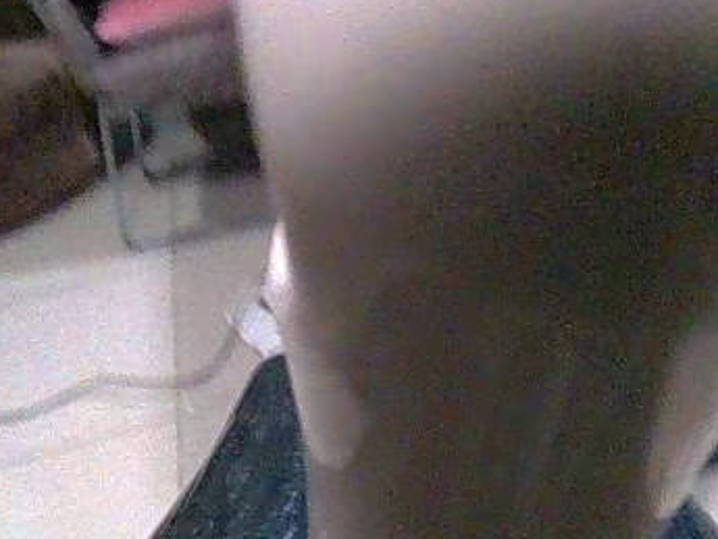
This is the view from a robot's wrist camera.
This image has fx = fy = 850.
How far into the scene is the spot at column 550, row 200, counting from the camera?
5.5 cm
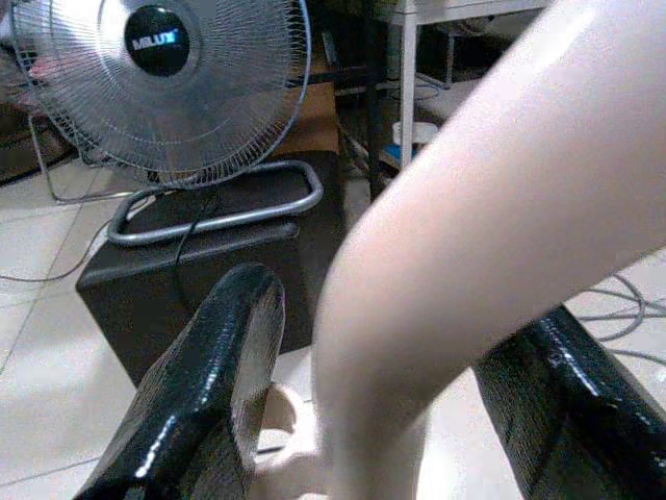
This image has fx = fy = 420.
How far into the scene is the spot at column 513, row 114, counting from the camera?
6.1 cm
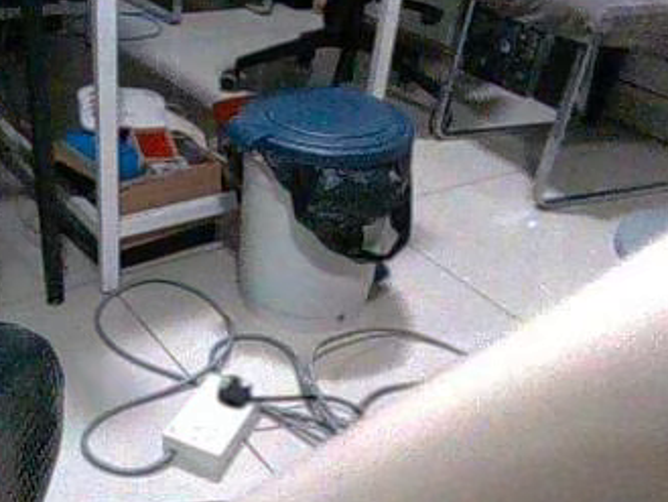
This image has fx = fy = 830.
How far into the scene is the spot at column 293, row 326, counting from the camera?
121.7 cm
